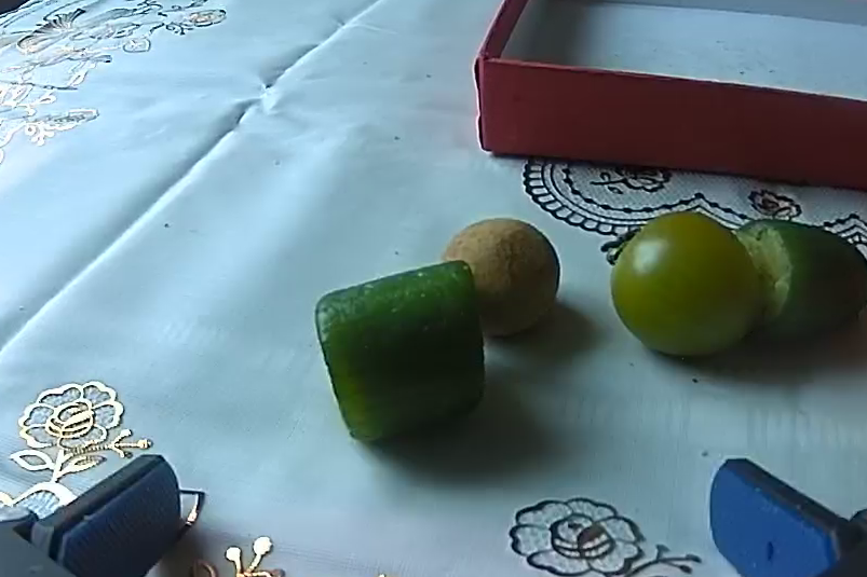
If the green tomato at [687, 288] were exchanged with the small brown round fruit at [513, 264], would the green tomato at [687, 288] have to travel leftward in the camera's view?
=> Yes.
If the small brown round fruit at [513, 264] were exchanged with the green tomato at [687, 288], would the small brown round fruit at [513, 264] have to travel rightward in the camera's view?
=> Yes.
